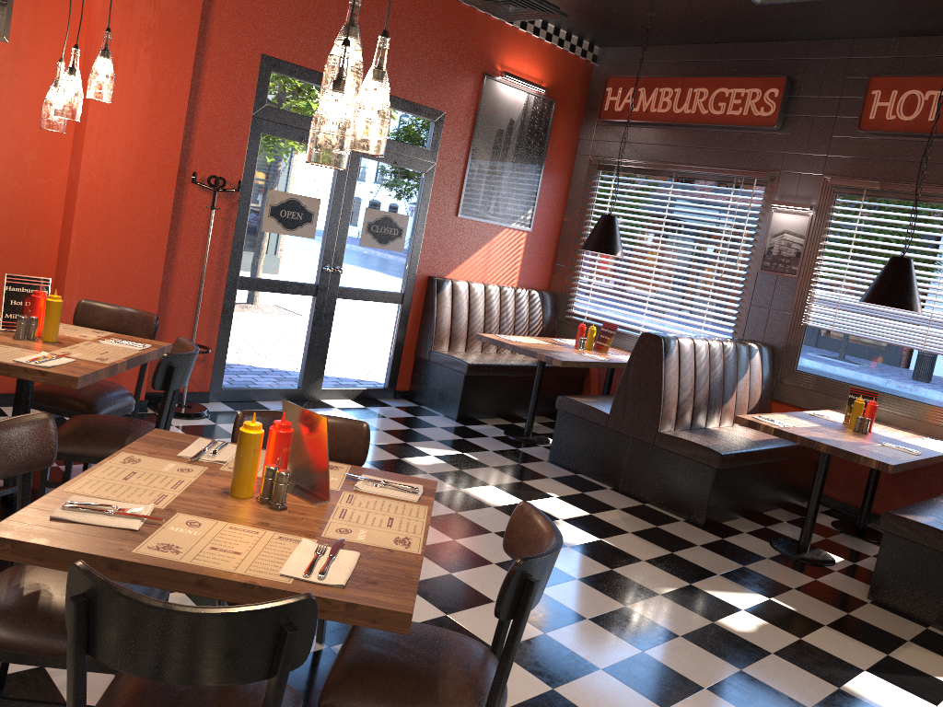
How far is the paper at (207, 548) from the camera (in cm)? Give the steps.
Edges: (133, 550), (291, 580)
True span: about 38.4 cm
Apparent span = sqrt((291 - 133)^2 + (580 - 550)^2) = 161 px
Focal length: about 820 px
Distance = focal length * true span / apparent span = 820 * 38.4 / 161 = 195.6 cm
